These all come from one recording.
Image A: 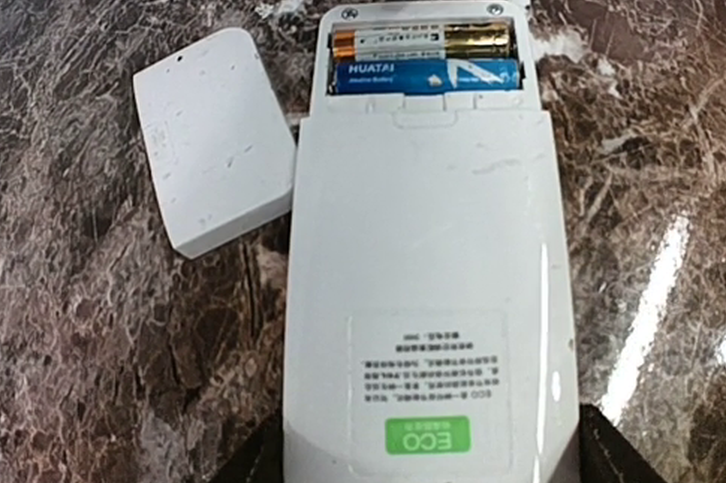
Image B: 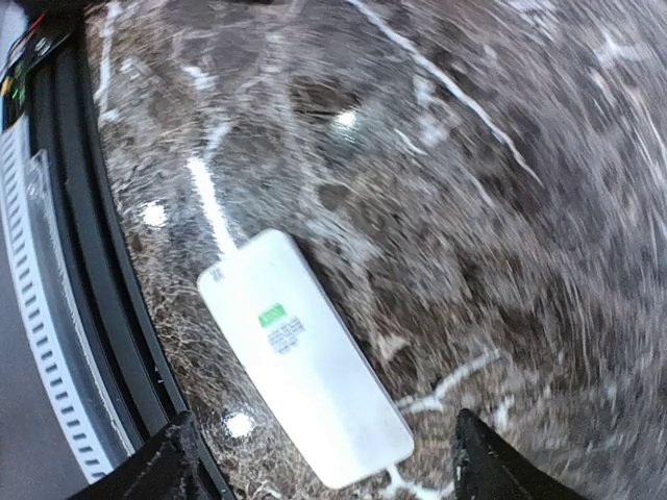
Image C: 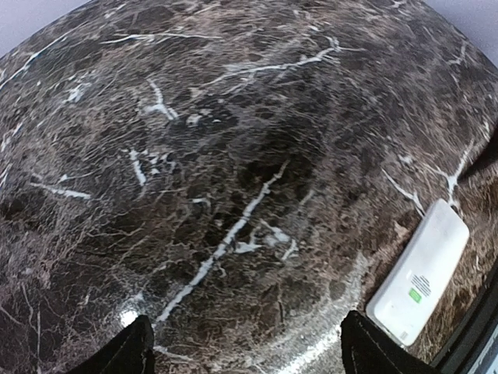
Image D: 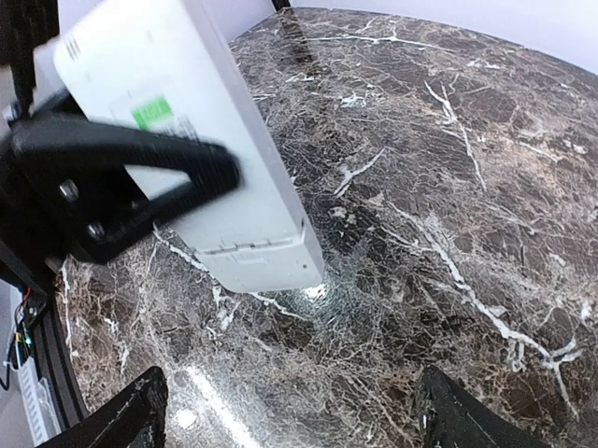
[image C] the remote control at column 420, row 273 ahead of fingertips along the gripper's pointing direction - 3.1 in
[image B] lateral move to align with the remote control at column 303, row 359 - 0.4 in to the left
